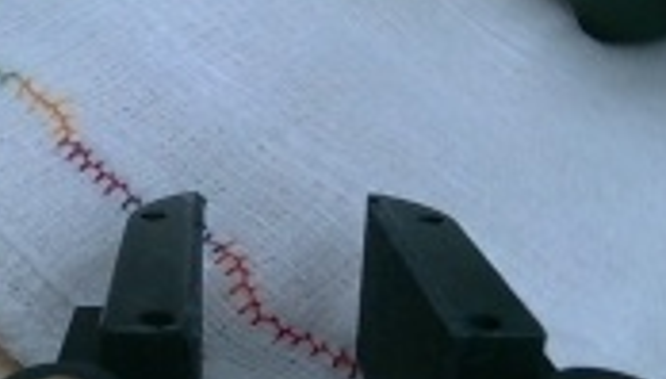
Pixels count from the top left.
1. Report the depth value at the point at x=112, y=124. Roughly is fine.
116 millimetres
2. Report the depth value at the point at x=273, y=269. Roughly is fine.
106 millimetres
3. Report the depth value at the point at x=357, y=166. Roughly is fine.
124 millimetres
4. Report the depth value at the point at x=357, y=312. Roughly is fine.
105 millimetres
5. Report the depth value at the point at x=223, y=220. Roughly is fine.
110 millimetres
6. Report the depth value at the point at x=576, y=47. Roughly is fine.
155 millimetres
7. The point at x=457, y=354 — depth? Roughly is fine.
72 millimetres
